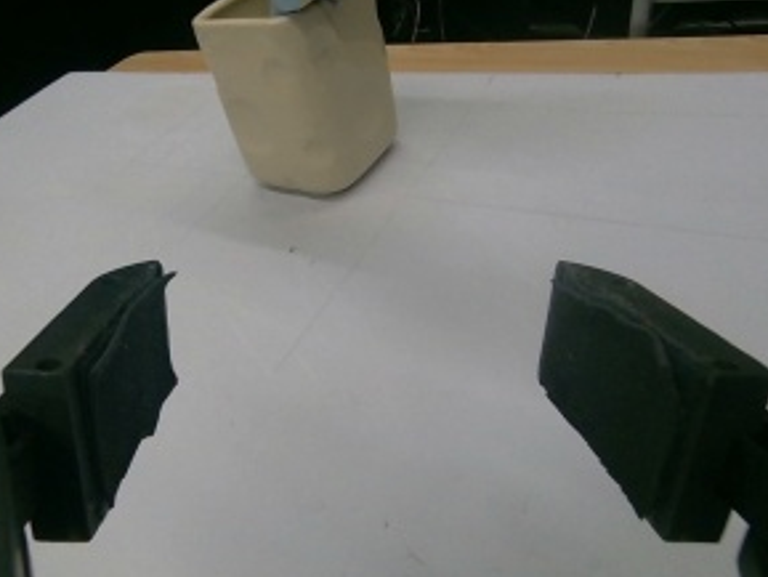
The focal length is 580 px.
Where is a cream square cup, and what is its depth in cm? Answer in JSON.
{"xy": [296, 65], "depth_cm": 28.5}
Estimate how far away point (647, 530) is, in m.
0.17
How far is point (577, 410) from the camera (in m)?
0.09
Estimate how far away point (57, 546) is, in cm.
21.8
